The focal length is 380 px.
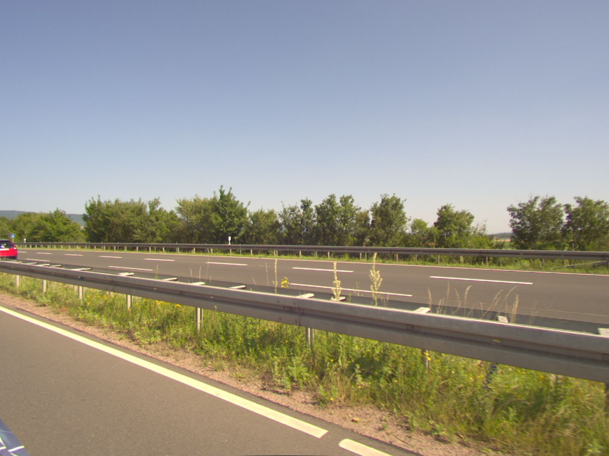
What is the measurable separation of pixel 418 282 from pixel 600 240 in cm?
1396

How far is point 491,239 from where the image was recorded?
895 inches

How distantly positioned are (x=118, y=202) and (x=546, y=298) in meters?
41.9

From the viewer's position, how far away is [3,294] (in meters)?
9.27

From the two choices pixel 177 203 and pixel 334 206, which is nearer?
pixel 334 206

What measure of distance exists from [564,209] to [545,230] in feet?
9.08

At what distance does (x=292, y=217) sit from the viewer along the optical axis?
28263 millimetres

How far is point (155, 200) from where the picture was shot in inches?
1580

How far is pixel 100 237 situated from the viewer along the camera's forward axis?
45686 millimetres

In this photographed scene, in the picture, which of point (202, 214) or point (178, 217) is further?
point (178, 217)

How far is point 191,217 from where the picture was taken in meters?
34.3

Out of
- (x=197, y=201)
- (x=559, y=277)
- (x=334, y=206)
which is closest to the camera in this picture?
(x=559, y=277)

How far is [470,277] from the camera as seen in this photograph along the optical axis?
1362cm

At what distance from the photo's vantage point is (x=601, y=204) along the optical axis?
19624 millimetres

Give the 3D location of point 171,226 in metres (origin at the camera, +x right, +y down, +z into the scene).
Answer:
(-15.01, -0.13, 41.93)

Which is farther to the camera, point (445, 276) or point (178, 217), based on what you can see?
point (178, 217)

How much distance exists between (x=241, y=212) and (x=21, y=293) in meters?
22.8

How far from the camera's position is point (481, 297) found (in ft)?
31.3

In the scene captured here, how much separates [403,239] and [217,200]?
1576 centimetres

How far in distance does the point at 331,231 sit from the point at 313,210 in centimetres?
271

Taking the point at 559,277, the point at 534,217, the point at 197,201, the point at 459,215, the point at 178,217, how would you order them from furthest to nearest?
the point at 178,217 > the point at 197,201 > the point at 459,215 > the point at 534,217 > the point at 559,277

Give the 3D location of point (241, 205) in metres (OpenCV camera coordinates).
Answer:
(-5.72, -1.96, 33.99)

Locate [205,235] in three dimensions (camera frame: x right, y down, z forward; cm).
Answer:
(-942, 70, 3572)
